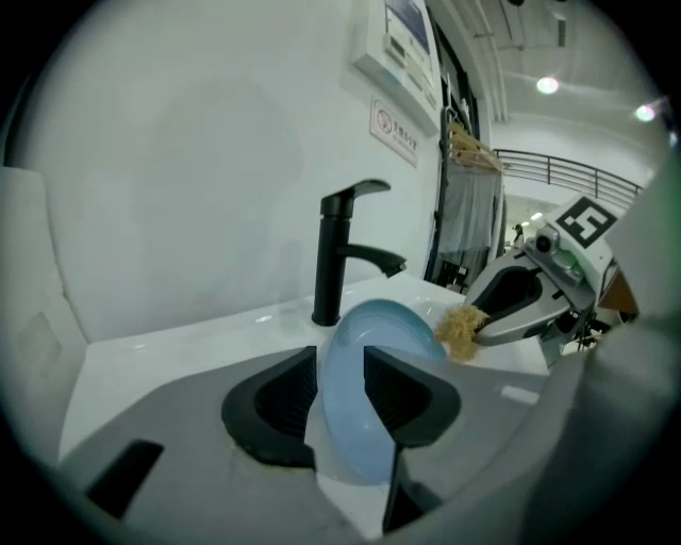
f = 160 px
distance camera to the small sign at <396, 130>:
36.4 centimeters.
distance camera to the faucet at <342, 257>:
20.4 centimeters.
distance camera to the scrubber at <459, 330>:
11.3 centimeters.
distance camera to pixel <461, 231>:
79.6 centimeters.
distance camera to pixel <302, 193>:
26.3 centimeters.
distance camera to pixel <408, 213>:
47.8 centimeters.
